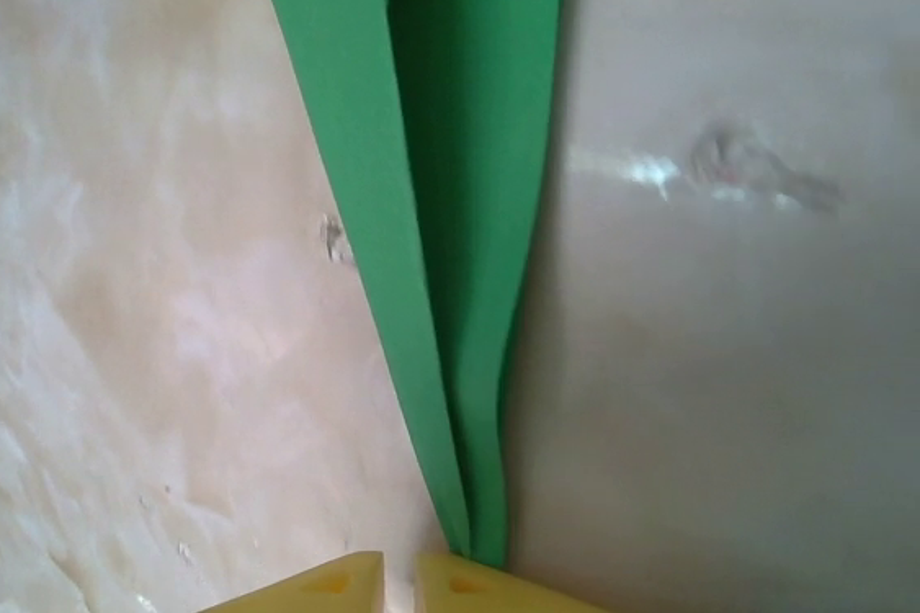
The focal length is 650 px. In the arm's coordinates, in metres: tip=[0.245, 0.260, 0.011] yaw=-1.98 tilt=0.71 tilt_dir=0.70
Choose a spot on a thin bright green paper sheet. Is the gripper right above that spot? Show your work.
Thin bright green paper sheet: pixel (420, 41)
Where the gripper would land: (414, 573)
Gap right in the picture ≈ 0.007 m
Gap up in the picture ≈ 0.073 m
Picture right, in the arm's axes = (cos(yaw), sin(yaw)) = (cos(-1.98), sin(-1.98)) = (-0.398, -0.917)
Picture up, in the arm's axes = (-sin(yaw), cos(yaw)) = (0.917, -0.398)
Move = gap right × picture right + gap up × picture up = 0.007 × (-0.398, -0.917) + 0.073 × (0.917, -0.398) = (0.064, -0.035) m
New position = tip + move = (0.245, 0.260) + (0.064, -0.035) = (0.309, 0.225) m
Distance to move = √(0.064² + (-0.035)²) = 0.073 m
Lined up (within 0.02 m)? 0.073 ≥ 0.02, so no
